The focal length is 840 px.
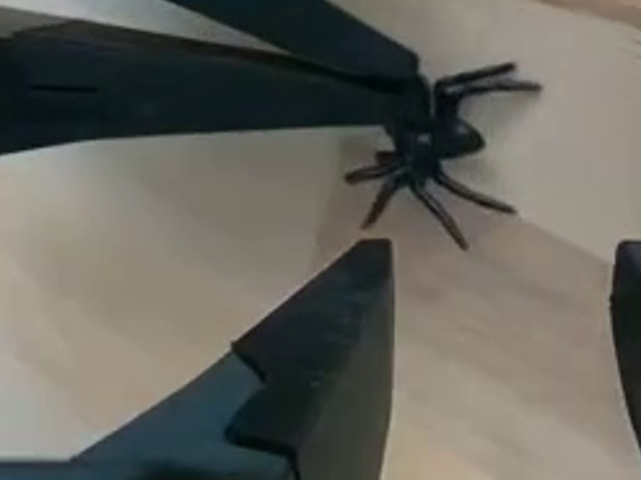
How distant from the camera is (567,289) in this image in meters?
0.121

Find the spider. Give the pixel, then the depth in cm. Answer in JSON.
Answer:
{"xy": [437, 146], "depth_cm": 12.5}

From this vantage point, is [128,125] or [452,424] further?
[452,424]

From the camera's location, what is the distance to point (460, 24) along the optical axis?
0.120 metres

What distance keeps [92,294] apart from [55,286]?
0.041 feet

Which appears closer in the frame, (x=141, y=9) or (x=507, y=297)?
(x=507, y=297)

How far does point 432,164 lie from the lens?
127mm

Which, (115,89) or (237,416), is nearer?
(237,416)

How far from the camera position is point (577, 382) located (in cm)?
12.4

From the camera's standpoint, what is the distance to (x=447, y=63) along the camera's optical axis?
12.3 cm

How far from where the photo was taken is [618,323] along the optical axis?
0.102 metres

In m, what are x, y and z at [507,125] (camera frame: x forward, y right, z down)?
(0.119, 0.027, -0.016)

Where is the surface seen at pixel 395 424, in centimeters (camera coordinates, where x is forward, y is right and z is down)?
(14.9, 1.3, 3.1)

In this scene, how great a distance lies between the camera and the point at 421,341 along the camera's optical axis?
140 millimetres

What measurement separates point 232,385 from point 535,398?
0.234 feet

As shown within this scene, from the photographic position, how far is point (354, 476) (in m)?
0.081

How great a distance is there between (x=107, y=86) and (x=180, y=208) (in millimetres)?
56

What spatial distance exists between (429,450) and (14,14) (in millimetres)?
95
